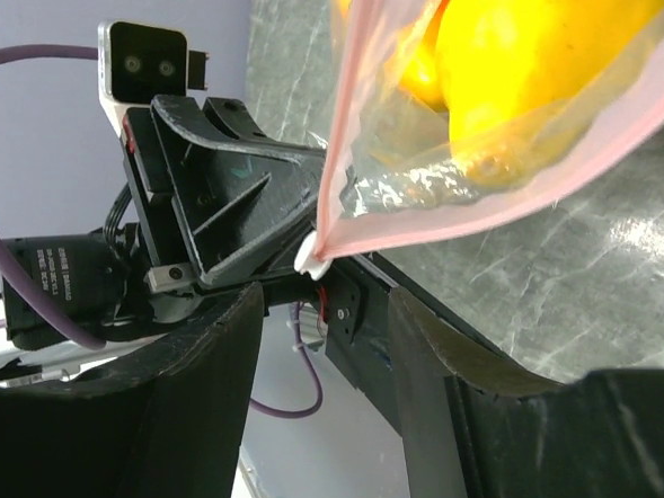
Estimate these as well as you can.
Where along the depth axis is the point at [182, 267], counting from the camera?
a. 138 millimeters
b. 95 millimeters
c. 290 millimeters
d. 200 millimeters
d.
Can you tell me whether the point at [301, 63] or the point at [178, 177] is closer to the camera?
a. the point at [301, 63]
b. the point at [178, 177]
b.
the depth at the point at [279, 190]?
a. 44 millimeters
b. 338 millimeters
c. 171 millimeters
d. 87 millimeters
c.
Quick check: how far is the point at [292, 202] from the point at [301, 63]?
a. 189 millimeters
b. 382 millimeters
b.
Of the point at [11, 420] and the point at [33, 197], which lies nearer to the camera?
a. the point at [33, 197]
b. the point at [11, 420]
b.
